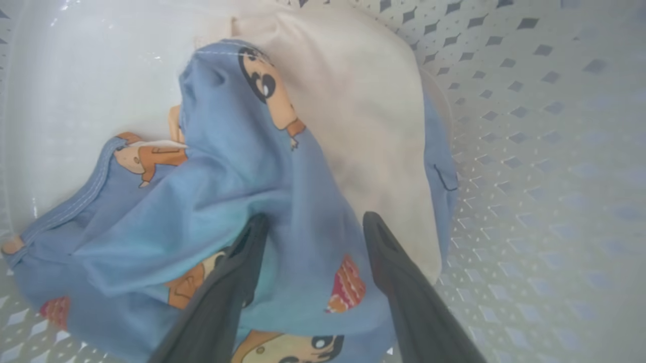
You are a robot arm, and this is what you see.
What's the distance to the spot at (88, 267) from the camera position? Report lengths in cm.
12.3
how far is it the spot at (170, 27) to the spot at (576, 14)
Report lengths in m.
0.167
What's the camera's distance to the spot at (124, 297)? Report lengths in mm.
125
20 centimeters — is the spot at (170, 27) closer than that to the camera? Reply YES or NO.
YES
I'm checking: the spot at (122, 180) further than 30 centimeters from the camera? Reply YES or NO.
NO
